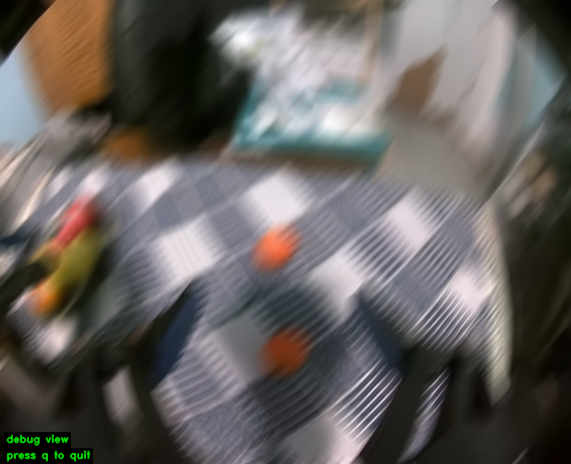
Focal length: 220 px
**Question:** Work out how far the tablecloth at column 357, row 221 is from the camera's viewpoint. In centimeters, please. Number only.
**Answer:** 30.2

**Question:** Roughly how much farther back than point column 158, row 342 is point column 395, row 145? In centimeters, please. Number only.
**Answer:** 95.4

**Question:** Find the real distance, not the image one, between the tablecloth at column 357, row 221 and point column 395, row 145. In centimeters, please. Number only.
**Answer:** 100.8

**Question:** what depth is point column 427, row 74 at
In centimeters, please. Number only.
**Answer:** 93.3

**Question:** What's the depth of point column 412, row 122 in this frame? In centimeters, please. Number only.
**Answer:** 118.2

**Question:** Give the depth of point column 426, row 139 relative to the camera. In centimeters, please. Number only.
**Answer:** 108.3

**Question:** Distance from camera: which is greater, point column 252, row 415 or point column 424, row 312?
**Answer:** point column 424, row 312

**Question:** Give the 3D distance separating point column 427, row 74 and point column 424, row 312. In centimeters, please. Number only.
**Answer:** 159.1

